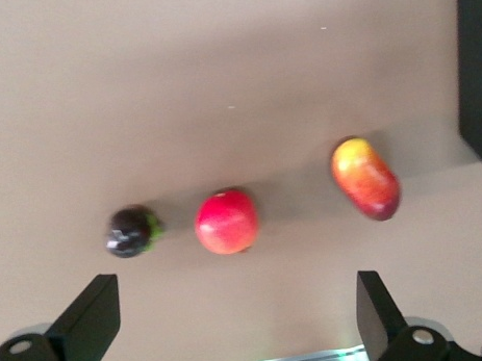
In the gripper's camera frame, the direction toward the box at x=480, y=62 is up.
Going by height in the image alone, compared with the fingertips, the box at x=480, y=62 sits higher.
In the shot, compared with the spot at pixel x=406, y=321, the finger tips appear higher.
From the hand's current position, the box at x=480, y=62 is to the right.
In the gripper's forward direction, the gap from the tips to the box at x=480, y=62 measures 28.2 cm.
